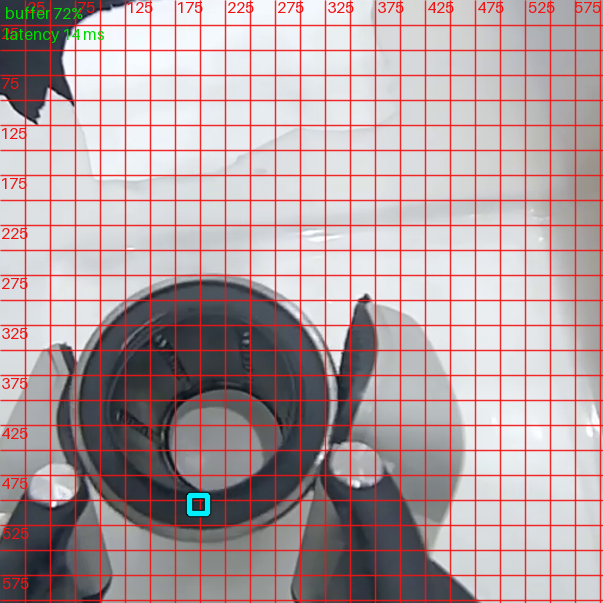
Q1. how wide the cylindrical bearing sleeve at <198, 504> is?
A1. 51 mm.

